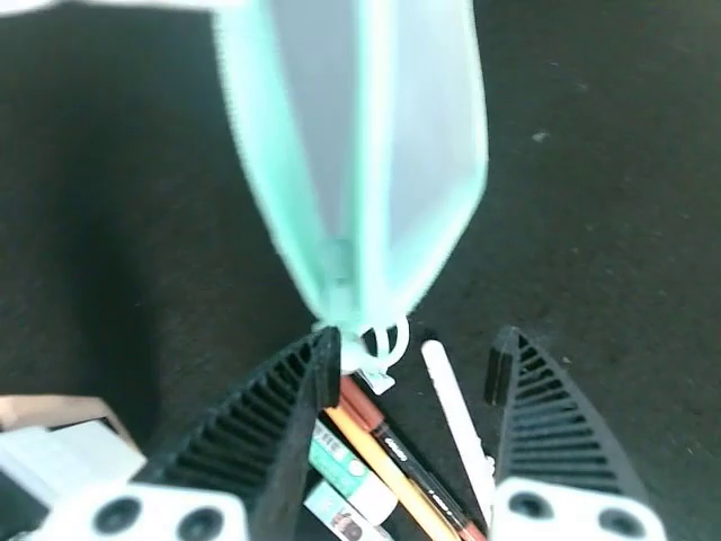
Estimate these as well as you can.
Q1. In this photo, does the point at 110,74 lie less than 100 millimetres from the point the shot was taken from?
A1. no

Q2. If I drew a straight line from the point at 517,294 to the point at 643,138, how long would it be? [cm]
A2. It's about 13.9 centimetres.

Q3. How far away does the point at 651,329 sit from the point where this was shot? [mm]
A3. Maybe 317 millimetres.

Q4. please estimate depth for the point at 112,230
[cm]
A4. Roughly 31.8 centimetres.

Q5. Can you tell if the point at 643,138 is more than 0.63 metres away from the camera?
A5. no

